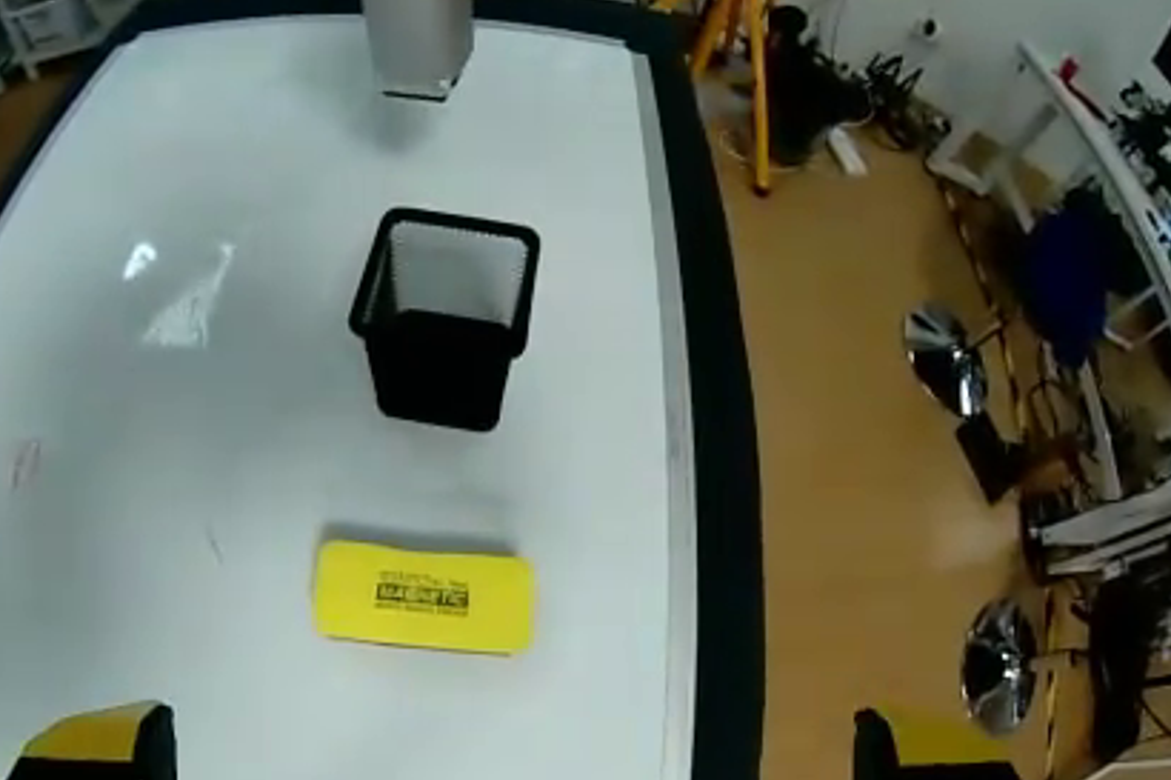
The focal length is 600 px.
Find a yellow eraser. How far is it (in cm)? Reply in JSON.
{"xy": [458, 601], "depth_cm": 29.0}
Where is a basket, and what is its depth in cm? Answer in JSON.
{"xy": [438, 315], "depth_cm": 35.0}
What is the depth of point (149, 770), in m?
0.068
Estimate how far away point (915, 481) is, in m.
1.302
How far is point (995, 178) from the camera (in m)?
1.723
